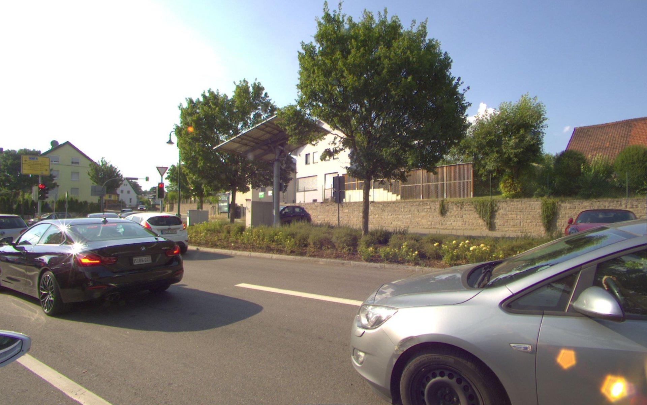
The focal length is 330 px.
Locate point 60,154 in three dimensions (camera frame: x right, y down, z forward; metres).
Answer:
(-46.66, -9.30, 58.52)

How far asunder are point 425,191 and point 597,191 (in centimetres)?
1114

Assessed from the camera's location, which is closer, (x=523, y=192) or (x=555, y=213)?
(x=555, y=213)

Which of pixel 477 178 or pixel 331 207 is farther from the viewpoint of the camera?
pixel 331 207

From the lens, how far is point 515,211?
19.9m

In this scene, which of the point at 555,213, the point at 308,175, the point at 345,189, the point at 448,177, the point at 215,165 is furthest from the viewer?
the point at 308,175

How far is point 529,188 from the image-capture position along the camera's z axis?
21.5 meters

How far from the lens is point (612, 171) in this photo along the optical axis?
720 inches

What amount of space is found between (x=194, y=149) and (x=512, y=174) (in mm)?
19584

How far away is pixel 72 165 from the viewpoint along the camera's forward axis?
195ft

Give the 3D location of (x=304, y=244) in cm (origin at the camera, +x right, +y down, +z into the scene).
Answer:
(-67, 120, 1153)

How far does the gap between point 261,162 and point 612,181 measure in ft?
63.4

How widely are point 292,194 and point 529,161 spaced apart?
138 feet

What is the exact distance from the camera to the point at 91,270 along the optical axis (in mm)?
4672

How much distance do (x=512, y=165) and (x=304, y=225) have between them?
45.8 ft

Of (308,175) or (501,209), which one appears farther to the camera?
(308,175)

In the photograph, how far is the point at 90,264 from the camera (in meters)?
4.66

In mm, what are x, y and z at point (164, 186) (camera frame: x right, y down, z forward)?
(-11886, -1572, 24607)

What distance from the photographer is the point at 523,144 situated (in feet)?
62.6

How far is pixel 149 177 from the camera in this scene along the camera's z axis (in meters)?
52.7

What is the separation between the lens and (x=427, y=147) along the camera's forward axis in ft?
33.1

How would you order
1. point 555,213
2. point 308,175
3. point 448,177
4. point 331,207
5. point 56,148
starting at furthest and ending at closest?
point 56,148
point 308,175
point 331,207
point 448,177
point 555,213

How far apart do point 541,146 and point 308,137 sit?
18.8 metres
